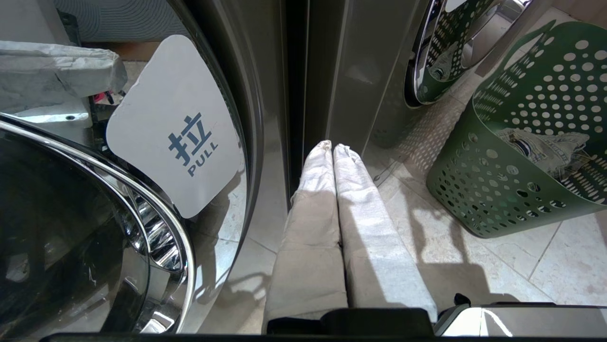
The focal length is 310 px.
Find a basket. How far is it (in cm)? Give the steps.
Position in the image: (498, 190)
Edges: (516, 40), (516, 232)
Apparent size = 232 - 40 = 192 px
Real size ≈ 35.5 cm
Depth = focal length × real size / apparent size = 310 × 35.5 / 192 = 57.3 cm
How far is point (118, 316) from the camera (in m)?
0.219
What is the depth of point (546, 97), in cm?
72.5
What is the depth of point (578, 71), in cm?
65.5
